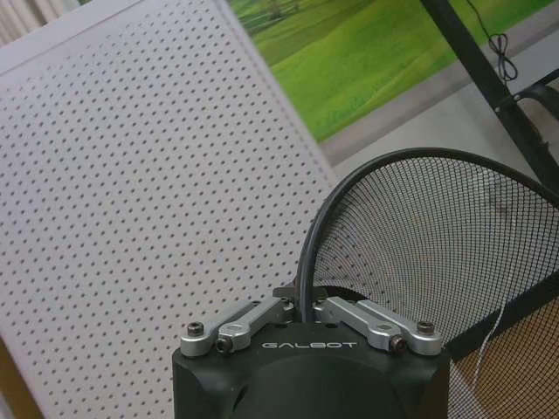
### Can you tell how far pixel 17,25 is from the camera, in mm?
873 mm, roughly.

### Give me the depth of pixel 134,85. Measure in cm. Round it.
50 cm from the camera.

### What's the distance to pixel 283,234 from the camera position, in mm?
Maybe 496 mm.

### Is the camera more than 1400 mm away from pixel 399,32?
no

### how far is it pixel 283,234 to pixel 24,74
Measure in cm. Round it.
That's roughly 44 cm.

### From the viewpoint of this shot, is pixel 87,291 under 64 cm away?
yes

